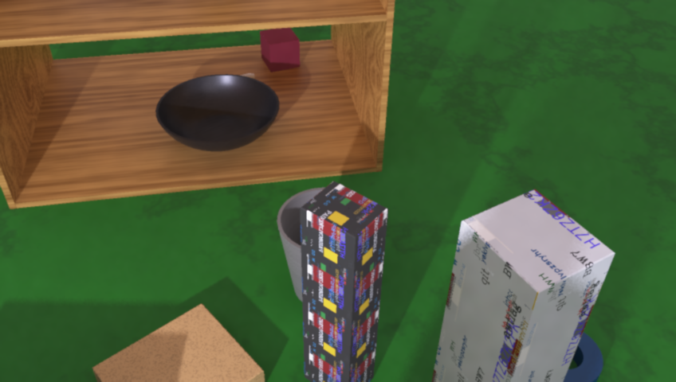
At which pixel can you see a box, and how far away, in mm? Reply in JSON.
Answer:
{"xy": [341, 283], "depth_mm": 467}

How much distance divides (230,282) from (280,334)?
3.17 inches

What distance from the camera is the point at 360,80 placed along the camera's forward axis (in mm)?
825

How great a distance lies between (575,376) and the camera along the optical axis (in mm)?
562

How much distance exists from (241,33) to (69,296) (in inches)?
20.92

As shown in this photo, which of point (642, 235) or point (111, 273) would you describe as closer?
point (111, 273)

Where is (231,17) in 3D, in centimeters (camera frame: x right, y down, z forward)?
(-10.2, -16.6, 65.1)

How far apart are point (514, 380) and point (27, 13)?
545 mm

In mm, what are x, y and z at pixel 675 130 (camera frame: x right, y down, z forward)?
(427, -76, 863)

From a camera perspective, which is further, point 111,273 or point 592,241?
point 111,273

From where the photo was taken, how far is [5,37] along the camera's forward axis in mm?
615

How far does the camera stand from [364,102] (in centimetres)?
81.5

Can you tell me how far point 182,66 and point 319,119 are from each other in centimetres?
23.0

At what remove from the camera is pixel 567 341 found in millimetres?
464

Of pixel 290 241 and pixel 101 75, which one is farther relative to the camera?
pixel 101 75

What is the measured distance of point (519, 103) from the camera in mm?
904

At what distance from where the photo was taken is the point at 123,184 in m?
0.756

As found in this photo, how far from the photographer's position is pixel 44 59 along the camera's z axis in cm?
91.0

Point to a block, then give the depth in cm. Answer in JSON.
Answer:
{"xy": [280, 48], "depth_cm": 92.2}
